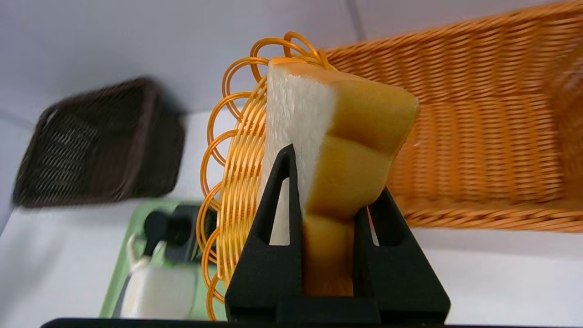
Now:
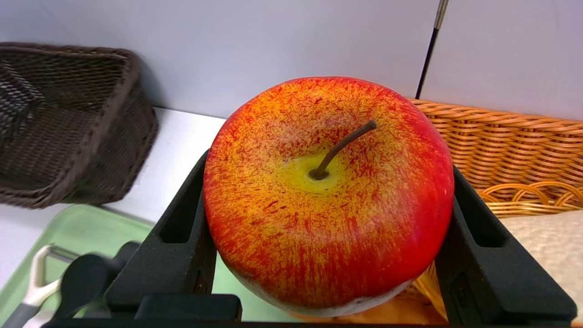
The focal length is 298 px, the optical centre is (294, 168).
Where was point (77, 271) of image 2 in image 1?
[149, 225]
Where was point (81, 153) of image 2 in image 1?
[134, 157]
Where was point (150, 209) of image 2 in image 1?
[194, 191]
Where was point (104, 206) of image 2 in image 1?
[163, 196]
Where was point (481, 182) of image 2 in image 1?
[440, 93]
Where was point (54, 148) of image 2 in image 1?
[118, 168]
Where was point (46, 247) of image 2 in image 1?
[133, 235]
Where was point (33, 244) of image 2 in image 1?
[124, 237]
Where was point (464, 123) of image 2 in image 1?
[403, 47]
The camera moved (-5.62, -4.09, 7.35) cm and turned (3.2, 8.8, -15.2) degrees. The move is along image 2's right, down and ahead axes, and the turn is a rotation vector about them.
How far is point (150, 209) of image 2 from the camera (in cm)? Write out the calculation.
Same point in image 1: (194, 191)
Lens distortion: small
With the camera's turn undone = (194, 191) rotated by (-3.2, -8.8, 15.2) degrees = (135, 174)
Disparity in y = 174 - 209 = -35 px
Pixels from centre = 174 - 168 = 6 px
Depth = (focal length * move down - pixels from centre * move ahead) / disparity = (298 * (-4.09) - 6 * 7.35) / (-35) = (-1218.82 - 44.1) / (-35) = -1262.92 / (-35) = 36.1 cm
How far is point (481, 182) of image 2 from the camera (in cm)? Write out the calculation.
Same point in image 1: (440, 93)
Lens distortion: small
With the camera's turn undone = (440, 93) rotated by (-3.2, -8.8, 15.2) degrees = (397, 146)
Disparity in x = 397 - 481 = -84 px
Pixels from centre = 397 - 294 = 103 px
Depth = (focal length * move right - pixels from centre * move ahead) / disparity = (298 * (-5.62) - 103 * 7.35) / (-84) = (-1674.76 - 757.05) / (-84) = -2431.81 / (-84) = 29.0 cm
